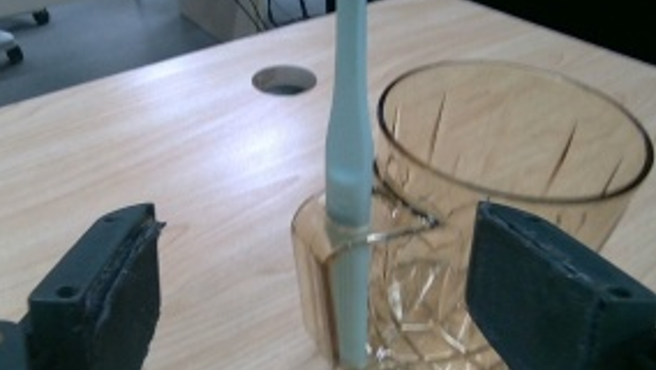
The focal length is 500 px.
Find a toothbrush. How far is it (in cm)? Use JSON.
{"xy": [347, 137], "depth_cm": 13.3}
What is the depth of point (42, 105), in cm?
36.3
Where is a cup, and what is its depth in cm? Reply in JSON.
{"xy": [497, 132], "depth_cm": 19.2}
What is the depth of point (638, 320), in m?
0.066
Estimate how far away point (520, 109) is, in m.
0.182
